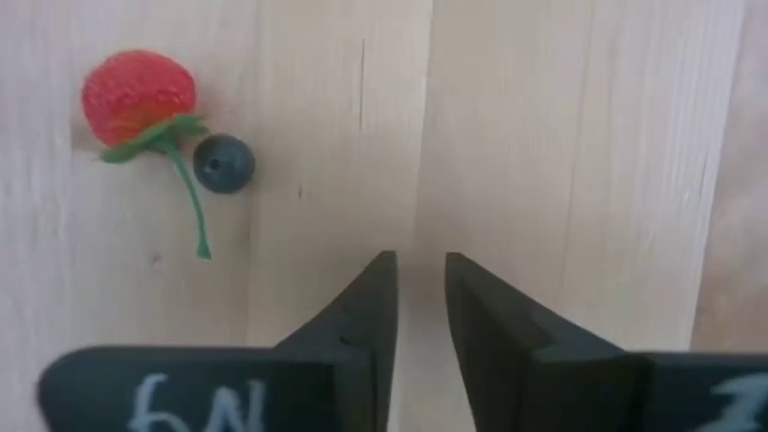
> Depth estimate for the strawberry, please. Use centimetres.
9.4 cm.
> Jaw opening for the small dark ball (centimetres)?
1.6 cm.
> Now find how far the strawberry at (137, 97) is from the small dark ball at (222, 162). Use centimetres.
2.4 cm.
> Depth estimate for the small dark ball, please. Use centimetres.
10.3 cm.
